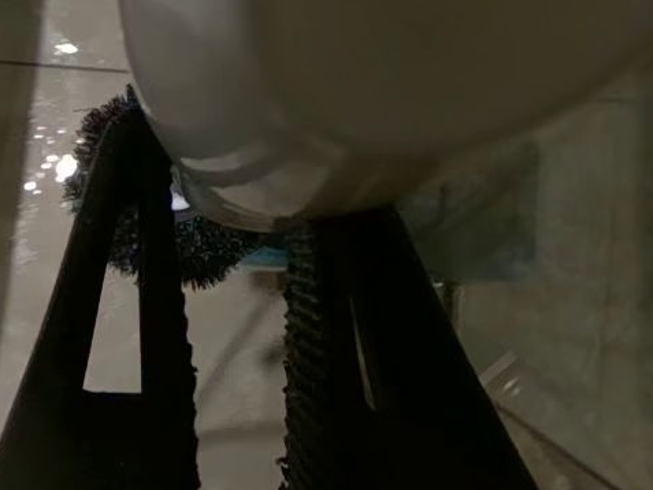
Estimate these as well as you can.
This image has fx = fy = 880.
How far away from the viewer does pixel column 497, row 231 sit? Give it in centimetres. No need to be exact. around 81 centimetres
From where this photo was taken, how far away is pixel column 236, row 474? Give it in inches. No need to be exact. around 31 inches
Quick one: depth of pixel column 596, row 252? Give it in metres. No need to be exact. around 0.82 metres
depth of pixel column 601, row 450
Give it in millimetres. around 833 millimetres
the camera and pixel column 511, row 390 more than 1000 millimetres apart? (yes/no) no
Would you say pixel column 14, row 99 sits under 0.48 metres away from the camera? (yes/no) no
